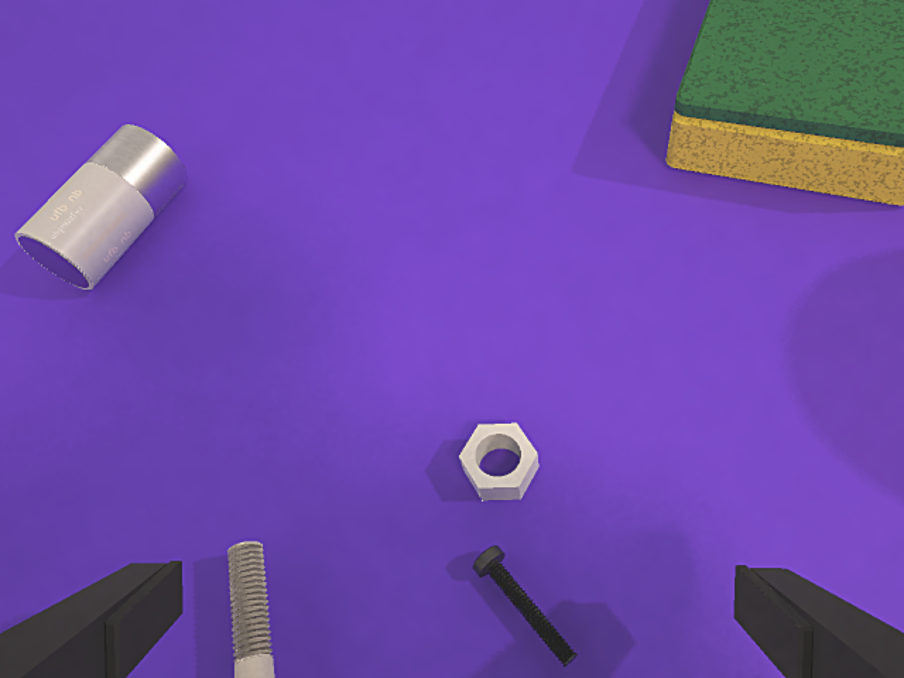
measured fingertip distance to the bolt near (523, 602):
2.7 cm.
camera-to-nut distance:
16.6 cm.
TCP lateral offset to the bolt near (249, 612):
4.4 cm left.
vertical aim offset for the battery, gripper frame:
8.0 cm up.
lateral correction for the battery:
10.9 cm left.
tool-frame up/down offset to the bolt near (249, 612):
1.4 cm down.
